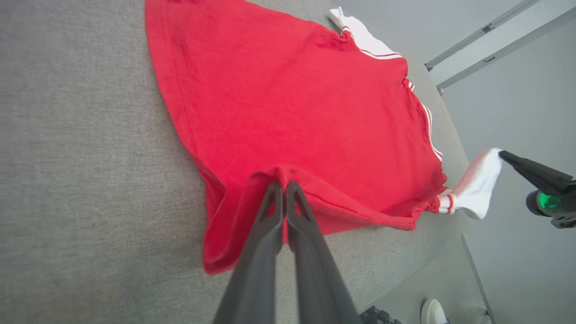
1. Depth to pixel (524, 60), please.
0.801 metres
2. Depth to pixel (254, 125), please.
0.199 metres
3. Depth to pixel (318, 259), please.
0.066 metres
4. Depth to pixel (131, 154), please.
0.141 metres
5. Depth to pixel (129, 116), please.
0.146 metres
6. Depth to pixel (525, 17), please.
0.783 metres
